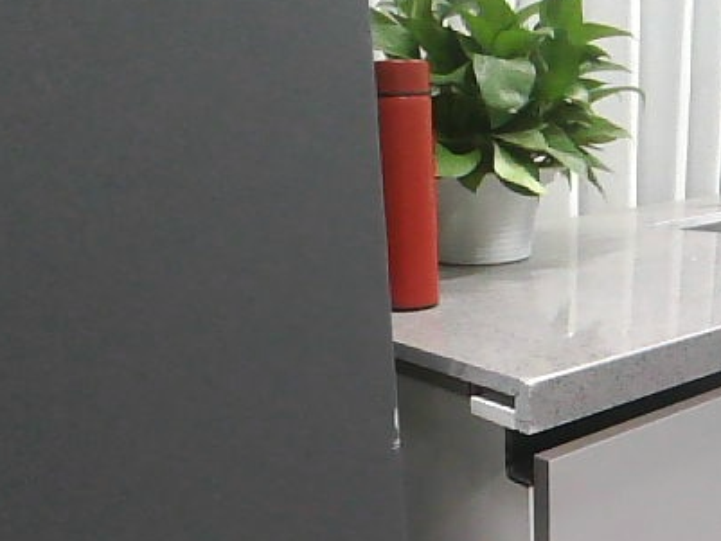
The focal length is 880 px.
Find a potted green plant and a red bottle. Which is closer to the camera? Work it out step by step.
Potted green plant: pixel (516, 72), depth: about 99.1 cm
Red bottle: pixel (403, 78), depth: about 81.8 cm
Compare the depths: 81.8 < 99.1
Closer: red bottle
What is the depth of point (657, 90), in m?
1.593
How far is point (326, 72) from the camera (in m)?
0.476
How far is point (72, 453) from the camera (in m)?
0.423
